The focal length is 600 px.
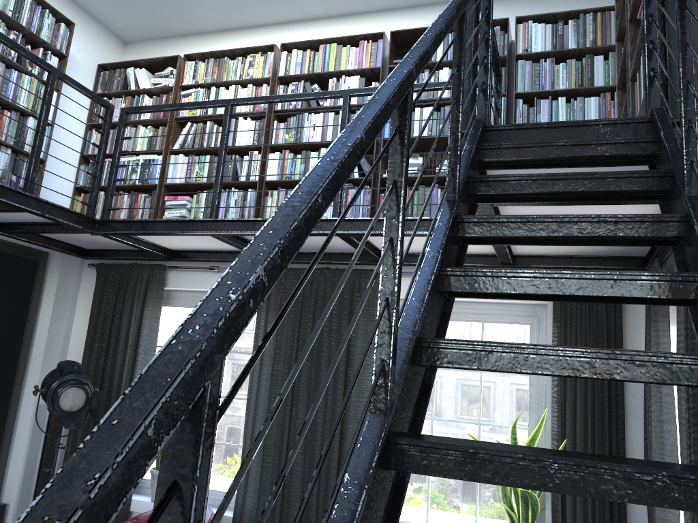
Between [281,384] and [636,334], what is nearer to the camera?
[636,334]

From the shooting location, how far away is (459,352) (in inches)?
45.6

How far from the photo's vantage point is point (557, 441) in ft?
11.9

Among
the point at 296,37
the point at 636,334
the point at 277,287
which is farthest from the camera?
the point at 296,37

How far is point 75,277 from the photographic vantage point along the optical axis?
5.16m

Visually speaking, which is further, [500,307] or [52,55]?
[52,55]

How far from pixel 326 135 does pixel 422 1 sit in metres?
1.34

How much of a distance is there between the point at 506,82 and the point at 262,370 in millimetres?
2626

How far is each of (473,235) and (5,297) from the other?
429 centimetres

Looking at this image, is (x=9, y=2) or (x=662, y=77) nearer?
(x=662, y=77)

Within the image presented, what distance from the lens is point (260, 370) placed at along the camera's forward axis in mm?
4368

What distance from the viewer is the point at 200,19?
5.23 meters

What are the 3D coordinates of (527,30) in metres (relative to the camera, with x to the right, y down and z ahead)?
(1.23, -1.42, 4.15)

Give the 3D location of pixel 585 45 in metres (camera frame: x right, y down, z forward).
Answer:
(1.57, -1.27, 3.99)

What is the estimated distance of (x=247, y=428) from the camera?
431 centimetres

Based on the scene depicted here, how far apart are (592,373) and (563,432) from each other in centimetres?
289

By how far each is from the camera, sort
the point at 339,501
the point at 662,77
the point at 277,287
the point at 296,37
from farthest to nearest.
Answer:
the point at 296,37 → the point at 277,287 → the point at 662,77 → the point at 339,501

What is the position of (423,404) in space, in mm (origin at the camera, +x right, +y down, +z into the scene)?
(150, 338, 1216)

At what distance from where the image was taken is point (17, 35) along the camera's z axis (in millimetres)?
4288

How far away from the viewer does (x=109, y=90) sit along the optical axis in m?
5.30

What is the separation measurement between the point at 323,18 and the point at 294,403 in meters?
3.12

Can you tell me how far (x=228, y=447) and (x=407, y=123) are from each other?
13.3 feet

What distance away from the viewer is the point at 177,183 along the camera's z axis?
15.7 feet
